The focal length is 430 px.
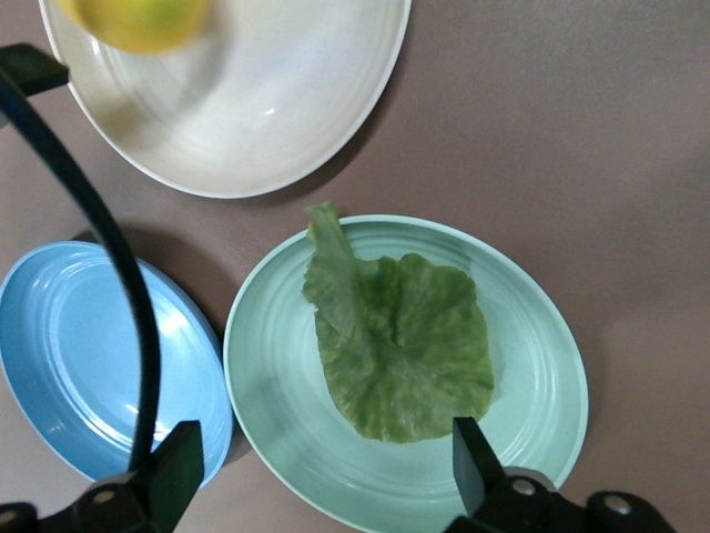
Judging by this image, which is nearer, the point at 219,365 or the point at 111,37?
the point at 111,37

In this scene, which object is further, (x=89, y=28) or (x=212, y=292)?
(x=212, y=292)

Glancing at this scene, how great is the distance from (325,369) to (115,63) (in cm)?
20.7

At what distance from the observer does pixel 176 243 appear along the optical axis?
0.894 feet

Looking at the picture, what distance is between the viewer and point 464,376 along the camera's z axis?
226 millimetres

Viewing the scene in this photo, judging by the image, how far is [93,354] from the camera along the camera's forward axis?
318 mm

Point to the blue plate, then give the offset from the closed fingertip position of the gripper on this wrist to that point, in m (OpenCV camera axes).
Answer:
(78, 354), offset (-0.201, 0.006, 0.159)

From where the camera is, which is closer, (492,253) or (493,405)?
(492,253)

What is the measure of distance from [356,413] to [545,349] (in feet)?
0.36

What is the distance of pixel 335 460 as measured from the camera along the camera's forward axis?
0.27m

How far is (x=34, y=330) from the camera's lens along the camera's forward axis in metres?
0.32

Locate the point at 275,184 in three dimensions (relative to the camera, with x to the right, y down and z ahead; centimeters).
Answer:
(-4.1, -4.2, 21.6)

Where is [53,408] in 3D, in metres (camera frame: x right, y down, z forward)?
(-0.239, 0.110, 0.334)

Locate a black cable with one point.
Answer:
(105,239)

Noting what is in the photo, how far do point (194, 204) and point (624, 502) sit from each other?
24.7cm

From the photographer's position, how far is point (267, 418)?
0.879 ft

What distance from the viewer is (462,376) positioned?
226 mm

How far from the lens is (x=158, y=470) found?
0.382 feet

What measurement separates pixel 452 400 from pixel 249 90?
0.20m
